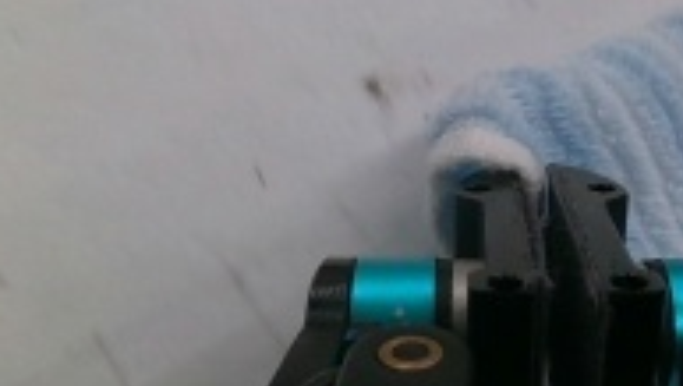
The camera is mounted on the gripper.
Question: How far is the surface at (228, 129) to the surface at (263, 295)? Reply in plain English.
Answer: Going straight from the surface at (228, 129) to the surface at (263, 295) covers 0.030 m.

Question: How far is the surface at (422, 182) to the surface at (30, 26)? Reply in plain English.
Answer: Going straight from the surface at (422, 182) to the surface at (30, 26) covers 0.071 m.

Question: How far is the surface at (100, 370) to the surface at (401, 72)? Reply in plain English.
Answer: Going straight from the surface at (100, 370) to the surface at (401, 72) covers 0.071 m.

